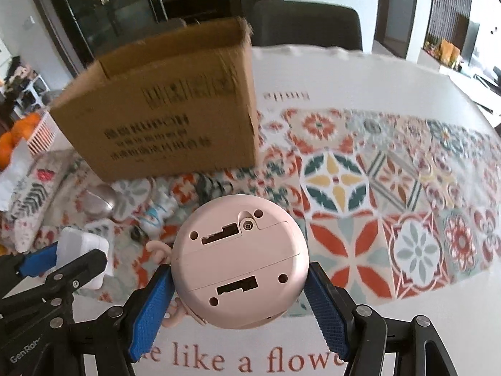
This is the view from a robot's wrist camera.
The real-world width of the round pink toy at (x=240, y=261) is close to 66 mm.
